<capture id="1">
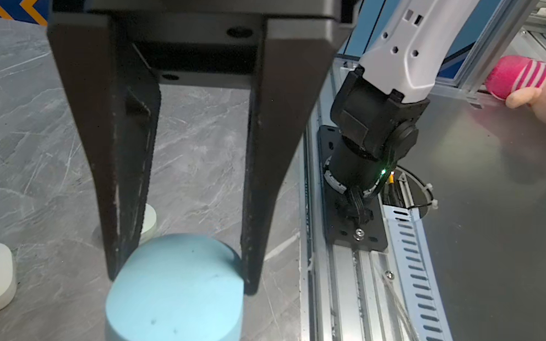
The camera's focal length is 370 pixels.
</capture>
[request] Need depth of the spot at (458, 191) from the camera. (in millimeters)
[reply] 564 mm
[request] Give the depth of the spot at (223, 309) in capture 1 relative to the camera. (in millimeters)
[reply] 104 mm
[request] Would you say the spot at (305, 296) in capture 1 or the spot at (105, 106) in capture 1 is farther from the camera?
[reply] the spot at (305, 296) in capture 1
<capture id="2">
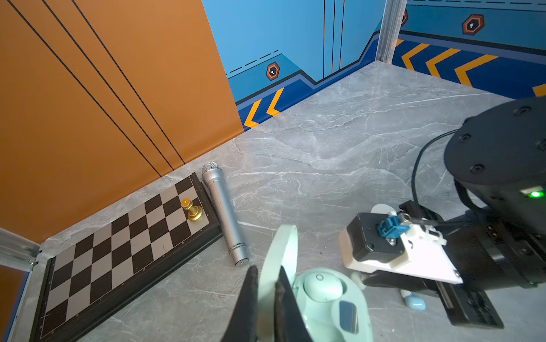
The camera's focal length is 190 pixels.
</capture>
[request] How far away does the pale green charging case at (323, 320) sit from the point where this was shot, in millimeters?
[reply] 95 mm
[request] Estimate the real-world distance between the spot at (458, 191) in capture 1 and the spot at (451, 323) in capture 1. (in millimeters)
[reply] 199 mm
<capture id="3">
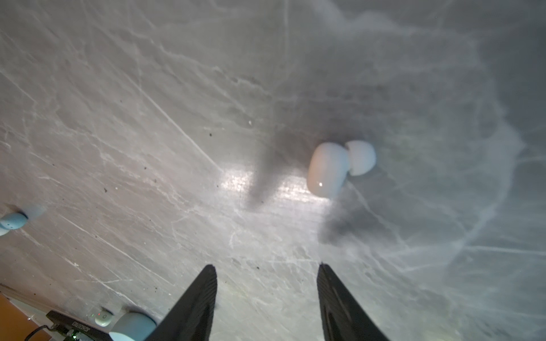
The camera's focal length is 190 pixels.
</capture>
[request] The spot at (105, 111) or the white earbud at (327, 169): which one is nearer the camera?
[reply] the white earbud at (327, 169)
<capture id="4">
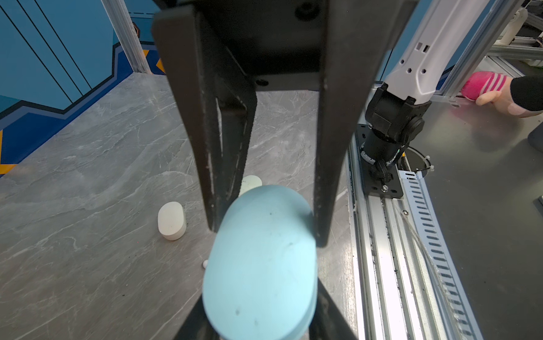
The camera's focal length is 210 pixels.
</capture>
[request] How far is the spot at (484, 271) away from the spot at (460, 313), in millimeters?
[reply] 84 mm
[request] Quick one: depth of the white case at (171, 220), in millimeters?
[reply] 328 mm
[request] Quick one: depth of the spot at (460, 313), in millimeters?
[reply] 287 mm
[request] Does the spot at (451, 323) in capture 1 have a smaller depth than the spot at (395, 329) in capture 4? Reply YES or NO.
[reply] NO
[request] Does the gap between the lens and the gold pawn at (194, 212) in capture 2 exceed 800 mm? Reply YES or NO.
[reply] NO
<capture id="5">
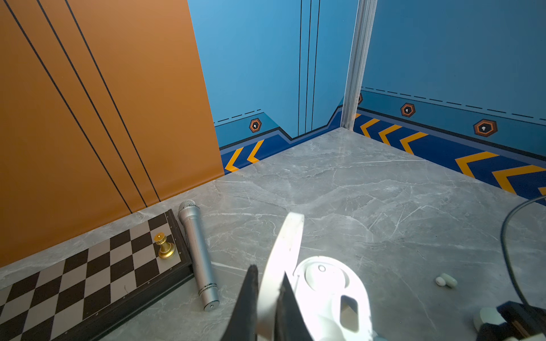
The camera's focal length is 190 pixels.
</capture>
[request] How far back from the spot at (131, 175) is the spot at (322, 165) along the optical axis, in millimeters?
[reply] 128 mm
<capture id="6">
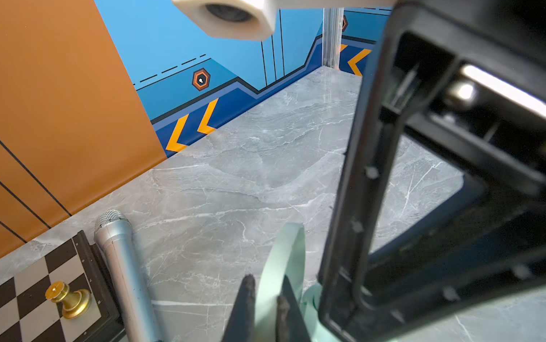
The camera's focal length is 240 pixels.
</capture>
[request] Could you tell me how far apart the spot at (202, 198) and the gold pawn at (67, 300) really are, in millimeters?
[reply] 212 mm
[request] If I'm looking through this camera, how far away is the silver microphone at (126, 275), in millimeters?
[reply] 321 mm
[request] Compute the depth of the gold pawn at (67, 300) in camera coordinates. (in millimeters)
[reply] 278 mm
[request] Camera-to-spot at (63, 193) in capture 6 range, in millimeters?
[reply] 440 mm
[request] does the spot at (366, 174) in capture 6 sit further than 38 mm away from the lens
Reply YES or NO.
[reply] YES
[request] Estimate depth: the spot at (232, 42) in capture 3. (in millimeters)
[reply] 72 mm
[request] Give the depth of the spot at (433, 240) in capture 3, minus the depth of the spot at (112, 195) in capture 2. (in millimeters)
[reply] -423 mm
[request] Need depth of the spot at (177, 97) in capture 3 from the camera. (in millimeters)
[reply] 89 mm
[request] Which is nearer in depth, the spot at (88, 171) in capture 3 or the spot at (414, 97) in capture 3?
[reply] the spot at (414, 97) in capture 3
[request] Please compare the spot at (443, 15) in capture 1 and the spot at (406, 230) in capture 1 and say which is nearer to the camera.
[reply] the spot at (443, 15) in capture 1
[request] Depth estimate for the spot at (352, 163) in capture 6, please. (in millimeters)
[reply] 63 mm
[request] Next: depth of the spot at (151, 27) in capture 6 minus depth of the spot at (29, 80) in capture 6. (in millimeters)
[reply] 78 mm
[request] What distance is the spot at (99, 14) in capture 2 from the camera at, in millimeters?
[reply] 331 mm
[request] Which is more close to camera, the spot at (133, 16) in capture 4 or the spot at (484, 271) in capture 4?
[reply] the spot at (484, 271) in capture 4
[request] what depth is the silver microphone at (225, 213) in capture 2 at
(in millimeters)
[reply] 370 mm
